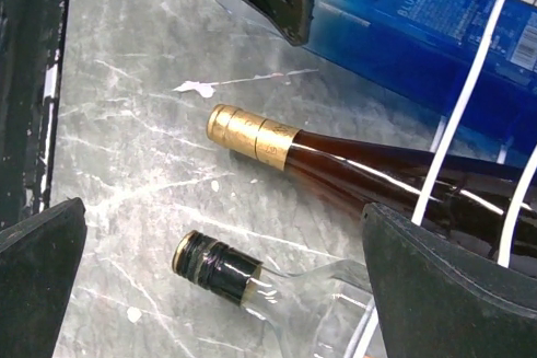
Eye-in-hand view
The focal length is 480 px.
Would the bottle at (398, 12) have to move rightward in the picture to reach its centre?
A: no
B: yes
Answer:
A: no
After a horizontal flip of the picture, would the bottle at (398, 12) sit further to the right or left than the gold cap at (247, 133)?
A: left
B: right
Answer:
A: left
